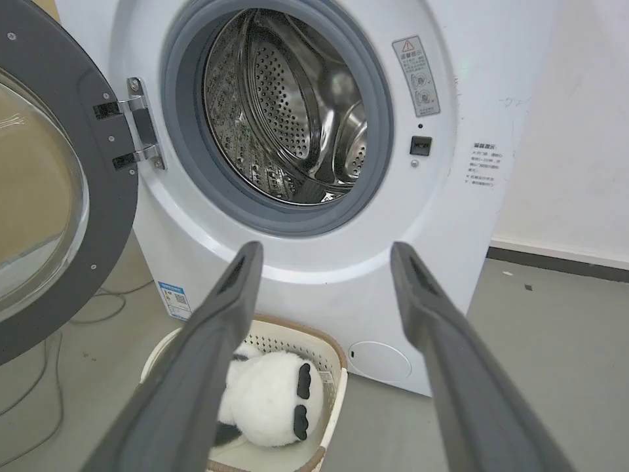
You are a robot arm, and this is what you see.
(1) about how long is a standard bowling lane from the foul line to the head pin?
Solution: it's about 60 feet, or roughly 18 meters.
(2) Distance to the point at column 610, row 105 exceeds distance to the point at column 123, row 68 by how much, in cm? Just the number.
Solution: 18.8
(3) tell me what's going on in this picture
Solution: a two-fingered gripper is in front of a white front-loading washing machine with its door open, and a basket holding a fluffy black and white plush sits on the floor below.
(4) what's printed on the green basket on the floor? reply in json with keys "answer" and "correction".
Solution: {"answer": null, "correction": "the basket on the floor isn't green, it's a cream or white color with a brown rim, and no print is visible on it"}
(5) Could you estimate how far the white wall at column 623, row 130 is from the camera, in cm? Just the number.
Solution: 65.5
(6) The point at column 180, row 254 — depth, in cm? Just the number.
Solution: 61.1
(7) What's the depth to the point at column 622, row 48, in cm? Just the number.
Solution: 58.8
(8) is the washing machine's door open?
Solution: yes, the round door is swung open to the left.
